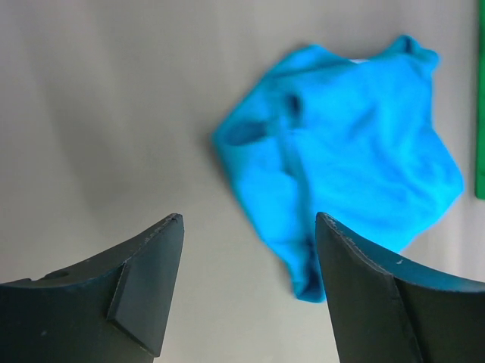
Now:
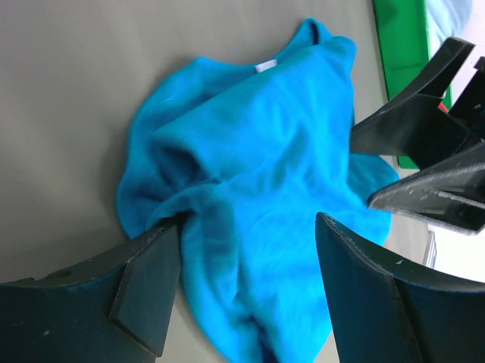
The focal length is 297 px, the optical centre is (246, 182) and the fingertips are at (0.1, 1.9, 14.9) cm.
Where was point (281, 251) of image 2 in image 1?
[339, 195]
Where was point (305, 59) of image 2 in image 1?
[391, 59]
